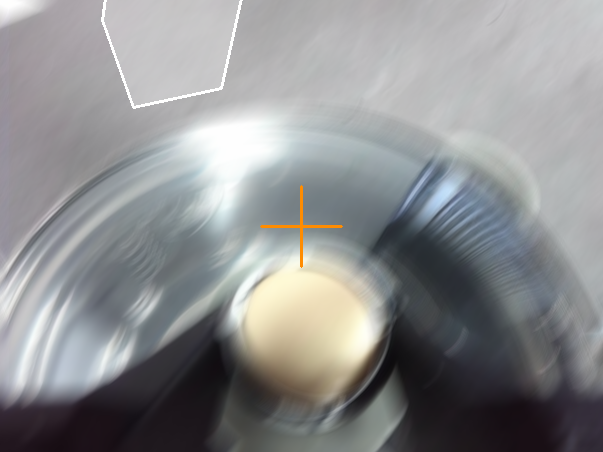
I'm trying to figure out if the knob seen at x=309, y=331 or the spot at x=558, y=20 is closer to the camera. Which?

The knob seen at x=309, y=331.

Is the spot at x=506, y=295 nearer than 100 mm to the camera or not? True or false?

False.

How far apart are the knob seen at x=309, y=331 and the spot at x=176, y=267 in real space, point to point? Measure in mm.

Around 114 mm.

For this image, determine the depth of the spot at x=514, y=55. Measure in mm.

Around 444 mm.

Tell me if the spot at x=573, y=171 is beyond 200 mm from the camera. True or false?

True.

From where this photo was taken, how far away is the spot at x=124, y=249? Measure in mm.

Around 187 mm.

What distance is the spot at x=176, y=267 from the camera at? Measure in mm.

Around 198 mm.

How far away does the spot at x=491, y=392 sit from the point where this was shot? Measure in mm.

Around 78 mm.

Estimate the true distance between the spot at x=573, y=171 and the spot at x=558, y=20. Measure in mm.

Around 203 mm.

